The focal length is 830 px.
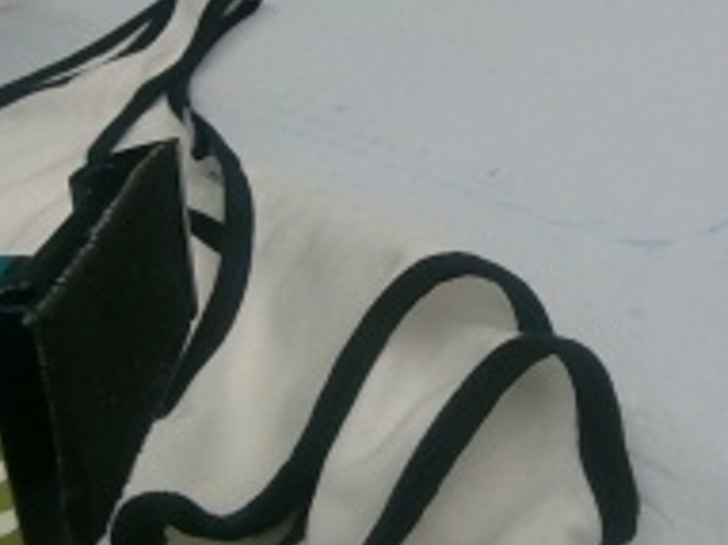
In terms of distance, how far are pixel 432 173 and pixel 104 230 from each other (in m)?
0.197

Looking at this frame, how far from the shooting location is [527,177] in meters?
0.263

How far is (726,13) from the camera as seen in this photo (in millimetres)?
333

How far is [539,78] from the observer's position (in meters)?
0.311

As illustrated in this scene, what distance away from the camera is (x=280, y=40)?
0.375 metres

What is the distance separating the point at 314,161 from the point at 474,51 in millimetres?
98

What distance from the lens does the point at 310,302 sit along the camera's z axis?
0.738ft

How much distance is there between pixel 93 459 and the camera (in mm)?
80

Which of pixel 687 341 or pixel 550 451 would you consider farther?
pixel 687 341

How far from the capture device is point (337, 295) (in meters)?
0.225

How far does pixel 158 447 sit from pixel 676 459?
4.53 inches

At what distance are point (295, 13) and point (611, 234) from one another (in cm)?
22.4

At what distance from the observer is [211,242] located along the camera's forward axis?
25.5 centimetres

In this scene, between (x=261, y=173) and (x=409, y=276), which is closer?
(x=409, y=276)

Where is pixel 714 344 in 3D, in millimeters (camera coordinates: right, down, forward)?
(85, 17, 199)

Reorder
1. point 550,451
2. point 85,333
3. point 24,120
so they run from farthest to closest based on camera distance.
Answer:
1. point 24,120
2. point 550,451
3. point 85,333

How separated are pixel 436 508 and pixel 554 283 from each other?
0.078 meters

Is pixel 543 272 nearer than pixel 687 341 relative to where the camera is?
No

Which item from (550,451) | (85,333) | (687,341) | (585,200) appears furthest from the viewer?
(585,200)

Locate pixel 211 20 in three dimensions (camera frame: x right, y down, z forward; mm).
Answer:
(-70, -116, 376)

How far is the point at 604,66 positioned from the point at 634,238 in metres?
0.106

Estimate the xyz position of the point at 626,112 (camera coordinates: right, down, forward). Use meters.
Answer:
(0.093, -0.056, 0.285)

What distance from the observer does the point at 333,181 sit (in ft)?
0.910
